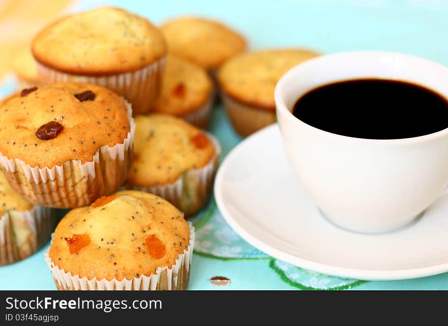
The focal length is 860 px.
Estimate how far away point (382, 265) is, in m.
0.394
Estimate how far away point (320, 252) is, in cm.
40.2
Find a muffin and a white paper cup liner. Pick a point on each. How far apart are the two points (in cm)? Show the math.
Muffin: at (122, 245), depth ≈ 39.0 cm
White paper cup liner: at (134, 283), depth ≈ 38.5 cm
Offset across the image ≈ 1.7 cm
Depth offset = 39.0 - 38.5 = 0.5 cm
Straight-line distance = sqrt(offset across the image^2 + depth offset^2) = sqrt(1.7^2 + 0.5^2) = 1.8 cm
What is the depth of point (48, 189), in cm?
41.2
